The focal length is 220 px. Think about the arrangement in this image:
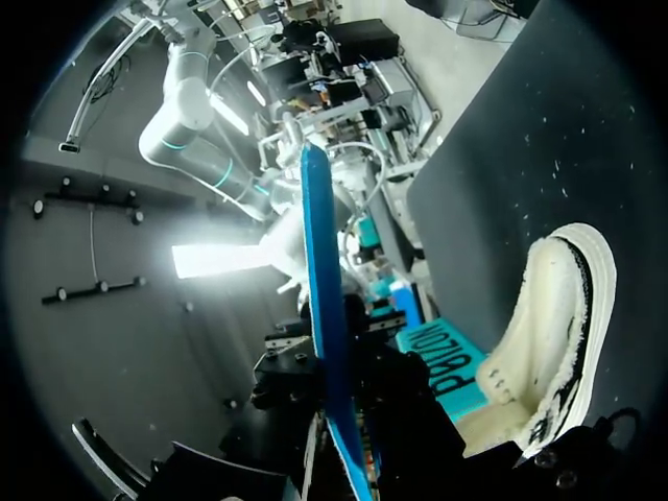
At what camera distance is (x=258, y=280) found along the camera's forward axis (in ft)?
12.09

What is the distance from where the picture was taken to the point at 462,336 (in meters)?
0.45

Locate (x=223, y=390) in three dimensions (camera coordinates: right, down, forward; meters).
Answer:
(-1.501, 1.731, 2.164)

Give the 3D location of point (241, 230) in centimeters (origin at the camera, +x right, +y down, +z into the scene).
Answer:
(-163.9, -43.8, 339.3)

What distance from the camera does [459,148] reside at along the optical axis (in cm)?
24.2

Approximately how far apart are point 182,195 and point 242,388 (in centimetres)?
271.5

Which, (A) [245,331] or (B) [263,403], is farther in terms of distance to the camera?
(A) [245,331]

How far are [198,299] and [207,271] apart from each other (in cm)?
76.0

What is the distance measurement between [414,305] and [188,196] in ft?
8.79

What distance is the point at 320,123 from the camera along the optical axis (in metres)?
1.80

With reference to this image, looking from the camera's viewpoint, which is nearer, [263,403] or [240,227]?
[263,403]

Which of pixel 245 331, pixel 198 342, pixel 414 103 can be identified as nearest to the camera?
pixel 414 103

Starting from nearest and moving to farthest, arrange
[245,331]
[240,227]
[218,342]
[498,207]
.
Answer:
[498,207] → [218,342] → [245,331] → [240,227]

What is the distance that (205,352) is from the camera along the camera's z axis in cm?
208.7

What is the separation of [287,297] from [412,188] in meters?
4.60

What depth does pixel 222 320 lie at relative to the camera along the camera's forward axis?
2.57 meters

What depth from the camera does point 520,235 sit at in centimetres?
17.8

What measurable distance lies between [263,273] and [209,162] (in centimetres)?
366.6

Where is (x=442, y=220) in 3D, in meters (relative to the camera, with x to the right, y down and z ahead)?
(0.209, -0.073, 0.416)

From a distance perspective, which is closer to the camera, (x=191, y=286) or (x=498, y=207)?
(x=498, y=207)

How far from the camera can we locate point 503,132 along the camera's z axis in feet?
0.47

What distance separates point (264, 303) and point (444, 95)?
3.89m

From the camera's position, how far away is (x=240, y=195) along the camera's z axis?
570mm
